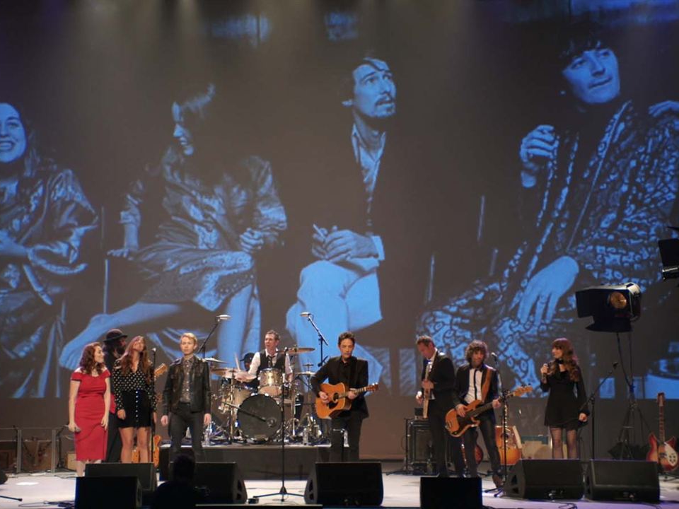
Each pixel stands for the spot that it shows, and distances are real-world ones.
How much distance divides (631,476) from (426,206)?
236 inches

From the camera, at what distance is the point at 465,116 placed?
46.1 ft

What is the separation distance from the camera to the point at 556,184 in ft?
45.4

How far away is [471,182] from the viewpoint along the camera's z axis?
1397 centimetres

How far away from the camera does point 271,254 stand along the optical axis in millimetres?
13877

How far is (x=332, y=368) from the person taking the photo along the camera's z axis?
32.7 ft

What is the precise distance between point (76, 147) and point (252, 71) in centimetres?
310

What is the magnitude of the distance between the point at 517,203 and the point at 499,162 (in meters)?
0.69

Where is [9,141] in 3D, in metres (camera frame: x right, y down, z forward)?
(-5.34, -1.83, 13.98)

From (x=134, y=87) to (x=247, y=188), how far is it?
2505 millimetres

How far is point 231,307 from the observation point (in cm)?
1376

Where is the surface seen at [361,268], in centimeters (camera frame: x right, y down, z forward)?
(34, 22, 1385)

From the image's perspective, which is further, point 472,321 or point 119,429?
point 472,321

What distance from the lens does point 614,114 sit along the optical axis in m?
13.9

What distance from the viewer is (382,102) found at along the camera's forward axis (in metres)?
14.1

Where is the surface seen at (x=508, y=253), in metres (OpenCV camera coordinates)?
(2.62, -0.02, 13.80)

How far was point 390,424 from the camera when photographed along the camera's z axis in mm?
13722

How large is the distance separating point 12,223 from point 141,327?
2692mm

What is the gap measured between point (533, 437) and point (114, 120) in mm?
8158

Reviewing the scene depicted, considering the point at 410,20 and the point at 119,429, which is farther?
the point at 410,20

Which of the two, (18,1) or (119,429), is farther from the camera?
(18,1)
